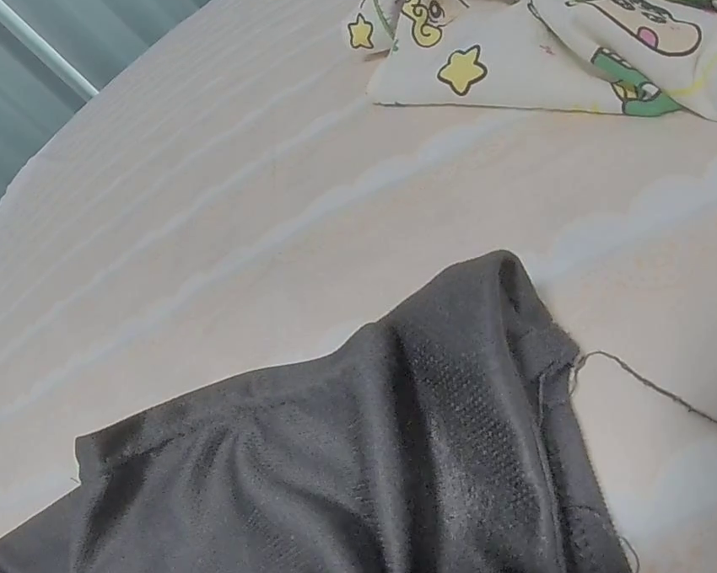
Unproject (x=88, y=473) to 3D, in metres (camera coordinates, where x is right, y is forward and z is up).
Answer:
(-0.101, 0.136, -0.066)

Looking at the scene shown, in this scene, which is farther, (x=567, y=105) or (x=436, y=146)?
(x=436, y=146)

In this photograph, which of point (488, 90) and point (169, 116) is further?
point (169, 116)

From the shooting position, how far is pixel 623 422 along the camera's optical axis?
95 mm

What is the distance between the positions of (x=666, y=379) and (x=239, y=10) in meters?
0.776

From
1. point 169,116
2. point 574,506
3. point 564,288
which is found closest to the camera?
point 574,506

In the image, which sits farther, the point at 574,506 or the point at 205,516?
the point at 205,516

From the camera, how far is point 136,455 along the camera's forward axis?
0.461 ft

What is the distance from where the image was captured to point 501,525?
10.2 cm

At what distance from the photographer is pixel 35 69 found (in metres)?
1.233

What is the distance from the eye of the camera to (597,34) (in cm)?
14.4

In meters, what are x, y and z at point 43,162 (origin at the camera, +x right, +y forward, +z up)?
(-0.781, 0.954, 0.337)

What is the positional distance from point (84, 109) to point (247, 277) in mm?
1198

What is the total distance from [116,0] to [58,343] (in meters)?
1.381

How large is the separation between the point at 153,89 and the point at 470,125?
23.64 inches

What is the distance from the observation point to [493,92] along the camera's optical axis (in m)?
0.177

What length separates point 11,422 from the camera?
27.1 cm

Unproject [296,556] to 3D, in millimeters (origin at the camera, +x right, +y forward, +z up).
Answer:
(-20, 118, -83)

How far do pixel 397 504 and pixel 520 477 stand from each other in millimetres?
35

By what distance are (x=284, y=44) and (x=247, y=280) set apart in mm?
295

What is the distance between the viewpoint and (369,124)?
0.738 feet

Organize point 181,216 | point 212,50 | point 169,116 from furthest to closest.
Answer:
point 212,50 → point 169,116 → point 181,216

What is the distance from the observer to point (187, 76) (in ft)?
1.742
